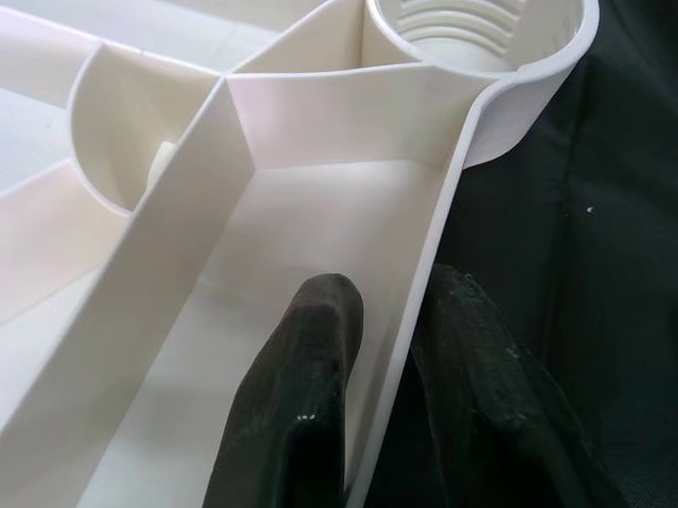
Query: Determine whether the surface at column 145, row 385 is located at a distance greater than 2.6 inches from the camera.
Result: Yes
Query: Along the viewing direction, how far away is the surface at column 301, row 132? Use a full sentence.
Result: From the viewpoint of this photo, the surface at column 301, row 132 is 5.0 inches away.
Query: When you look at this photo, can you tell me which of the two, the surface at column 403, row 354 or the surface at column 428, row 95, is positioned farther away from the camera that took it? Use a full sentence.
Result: Looking at the surface at column 403, row 354 and the surface at column 428, row 95, the one further back is the surface at column 428, row 95.
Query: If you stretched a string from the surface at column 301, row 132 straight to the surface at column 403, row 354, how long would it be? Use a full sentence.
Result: In the real scene, the surface at column 301, row 132 and the surface at column 403, row 354 are separated by 3.1 inches, point to point.
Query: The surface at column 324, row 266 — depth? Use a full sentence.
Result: The distance between the lens and the surface at column 324, row 266 is 4.8 inches.
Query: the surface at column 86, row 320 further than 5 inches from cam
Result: No
